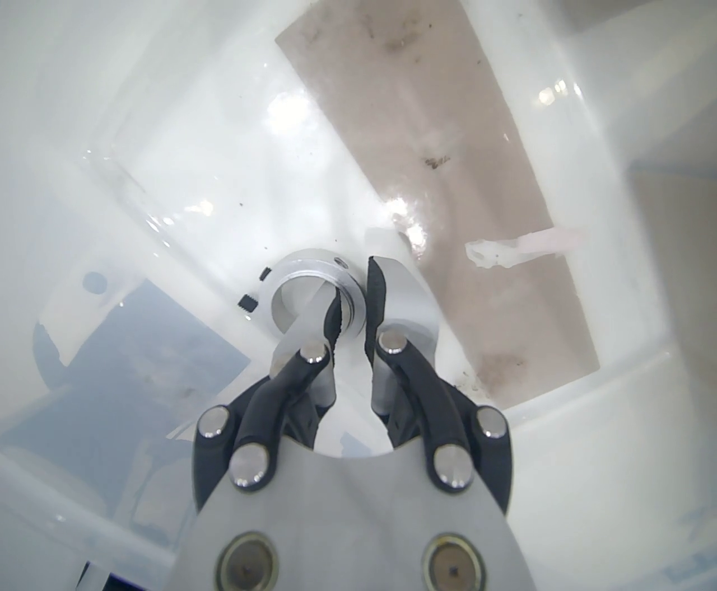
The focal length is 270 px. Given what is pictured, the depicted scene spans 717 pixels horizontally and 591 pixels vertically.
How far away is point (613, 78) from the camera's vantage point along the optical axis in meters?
0.09

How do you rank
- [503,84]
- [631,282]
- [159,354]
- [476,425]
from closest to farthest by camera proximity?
[476,425] < [503,84] < [631,282] < [159,354]

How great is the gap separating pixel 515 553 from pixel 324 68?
141 mm

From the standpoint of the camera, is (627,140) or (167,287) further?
(167,287)

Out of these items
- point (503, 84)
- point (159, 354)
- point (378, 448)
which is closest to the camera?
point (503, 84)

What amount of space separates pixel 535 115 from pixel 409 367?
0.10 metres

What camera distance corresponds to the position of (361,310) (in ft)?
0.41

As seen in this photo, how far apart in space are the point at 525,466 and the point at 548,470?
0.02 metres

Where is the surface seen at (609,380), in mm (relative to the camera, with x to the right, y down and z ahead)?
(151, 57, 152)

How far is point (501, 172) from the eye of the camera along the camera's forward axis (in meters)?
0.10

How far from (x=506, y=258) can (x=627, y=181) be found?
5.7 cm

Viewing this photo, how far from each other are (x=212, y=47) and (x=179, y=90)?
0.02m

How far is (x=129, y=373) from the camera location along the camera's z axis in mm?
161

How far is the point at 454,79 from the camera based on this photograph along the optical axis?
92 mm

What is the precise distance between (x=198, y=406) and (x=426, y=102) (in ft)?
0.69

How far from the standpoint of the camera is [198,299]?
0.14 metres

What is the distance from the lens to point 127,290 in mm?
135

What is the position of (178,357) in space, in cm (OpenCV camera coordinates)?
(-10.5, 4.3, 15.4)

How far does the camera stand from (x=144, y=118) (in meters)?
0.10

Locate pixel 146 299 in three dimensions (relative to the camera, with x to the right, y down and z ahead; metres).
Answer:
(-0.111, 0.008, 0.137)

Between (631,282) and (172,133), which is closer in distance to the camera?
(172,133)

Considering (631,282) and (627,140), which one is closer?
(627,140)

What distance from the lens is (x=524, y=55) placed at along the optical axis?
88mm
